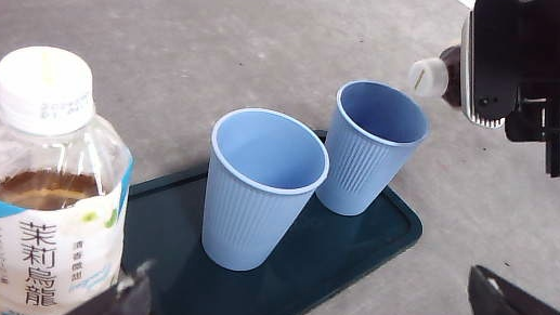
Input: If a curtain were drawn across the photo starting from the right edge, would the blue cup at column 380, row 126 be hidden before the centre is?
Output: yes
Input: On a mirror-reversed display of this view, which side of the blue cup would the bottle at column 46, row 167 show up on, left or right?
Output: right
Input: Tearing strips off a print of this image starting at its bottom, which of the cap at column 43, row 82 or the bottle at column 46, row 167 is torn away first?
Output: the bottle
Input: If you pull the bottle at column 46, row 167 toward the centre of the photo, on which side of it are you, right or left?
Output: right
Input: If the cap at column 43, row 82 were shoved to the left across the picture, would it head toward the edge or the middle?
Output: the edge
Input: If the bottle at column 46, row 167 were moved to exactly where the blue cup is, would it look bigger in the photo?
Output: no
